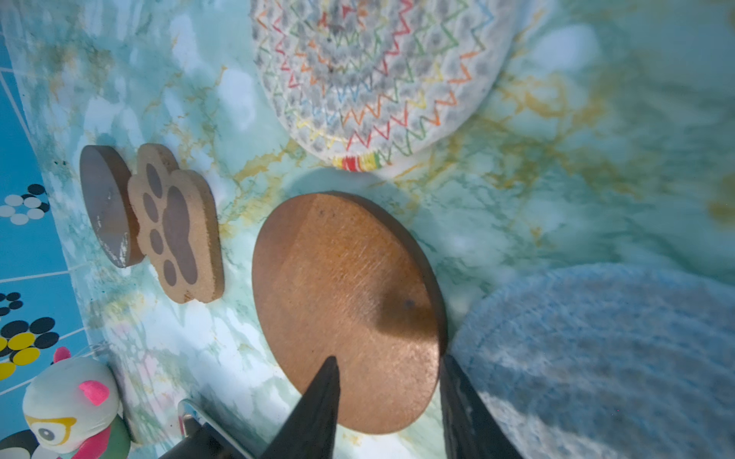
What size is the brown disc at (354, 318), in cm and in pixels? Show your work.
Actual size ≈ 10.2 cm
Edges: (305, 195), (399, 429)
Size in the image = √((399 - 305)² + (429 - 195)²) = 252 px
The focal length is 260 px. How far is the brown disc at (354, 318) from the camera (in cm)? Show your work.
Distance = focal length · actual size / size in the image = 260 · 10.2 / 252 = 10.5 cm
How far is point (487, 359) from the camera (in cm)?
9.0
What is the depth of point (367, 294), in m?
0.10
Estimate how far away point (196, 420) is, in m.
0.24
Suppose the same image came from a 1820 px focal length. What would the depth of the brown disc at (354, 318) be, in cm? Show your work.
Distance = focal length · actual size / size in the image = 1820 · 10.2 / 252 = 73.7 cm
